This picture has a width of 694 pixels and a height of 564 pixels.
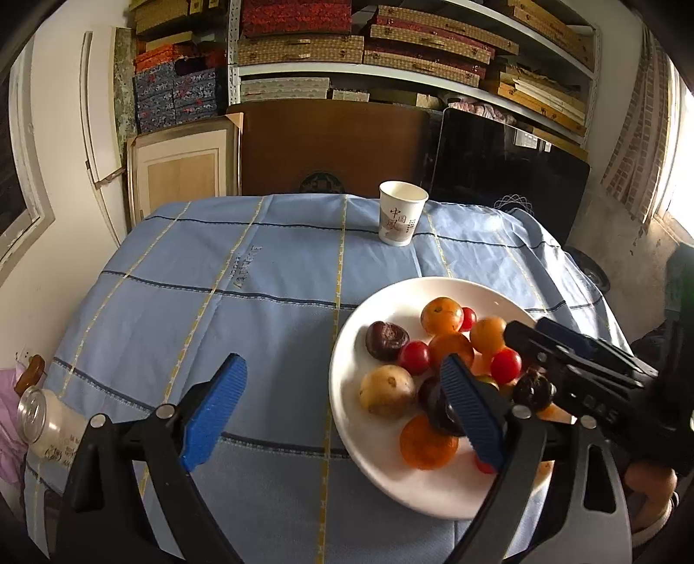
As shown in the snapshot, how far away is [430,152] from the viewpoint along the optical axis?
1064mm

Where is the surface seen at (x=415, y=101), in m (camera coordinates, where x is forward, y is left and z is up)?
(0.963, -0.326, 0.831)

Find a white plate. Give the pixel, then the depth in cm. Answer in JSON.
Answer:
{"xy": [391, 477], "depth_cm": 15.2}

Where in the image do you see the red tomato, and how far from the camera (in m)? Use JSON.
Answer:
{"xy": [414, 357], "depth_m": 0.217}

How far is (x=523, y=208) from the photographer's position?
1103 millimetres

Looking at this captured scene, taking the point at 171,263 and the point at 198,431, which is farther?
the point at 171,263

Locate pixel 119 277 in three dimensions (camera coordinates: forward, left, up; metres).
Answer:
(0.294, 0.334, 0.014)

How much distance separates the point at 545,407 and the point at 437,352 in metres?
0.120

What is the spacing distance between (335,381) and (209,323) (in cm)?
16.2

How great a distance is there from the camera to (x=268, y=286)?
0.320 metres

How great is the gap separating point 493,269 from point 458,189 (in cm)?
86.1

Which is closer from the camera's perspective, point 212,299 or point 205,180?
point 212,299

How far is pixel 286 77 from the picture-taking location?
2.936ft

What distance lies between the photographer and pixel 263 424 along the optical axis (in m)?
0.199

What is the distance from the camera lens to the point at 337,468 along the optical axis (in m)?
0.177

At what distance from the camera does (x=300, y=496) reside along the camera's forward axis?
0.515 feet

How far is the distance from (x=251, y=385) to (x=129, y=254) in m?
0.323

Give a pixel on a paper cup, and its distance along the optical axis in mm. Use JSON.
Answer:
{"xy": [401, 213], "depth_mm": 362}

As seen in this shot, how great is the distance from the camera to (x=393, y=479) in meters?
0.151

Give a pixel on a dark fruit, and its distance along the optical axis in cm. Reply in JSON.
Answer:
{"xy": [386, 341], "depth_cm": 24.0}

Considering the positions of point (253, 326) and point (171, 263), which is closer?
point (253, 326)
